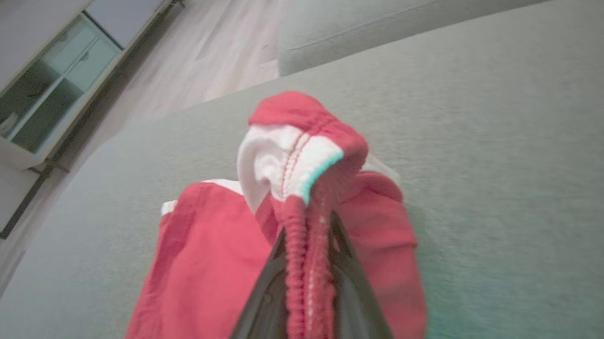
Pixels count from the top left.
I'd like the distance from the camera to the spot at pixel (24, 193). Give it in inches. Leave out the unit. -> 67.2
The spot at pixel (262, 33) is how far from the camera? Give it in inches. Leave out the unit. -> 57.7
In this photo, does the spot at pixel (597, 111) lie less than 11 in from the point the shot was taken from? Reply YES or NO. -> YES
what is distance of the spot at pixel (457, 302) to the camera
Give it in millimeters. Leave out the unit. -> 123
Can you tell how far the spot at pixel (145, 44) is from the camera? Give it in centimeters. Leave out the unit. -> 256.3
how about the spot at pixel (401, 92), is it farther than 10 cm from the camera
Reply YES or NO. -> YES
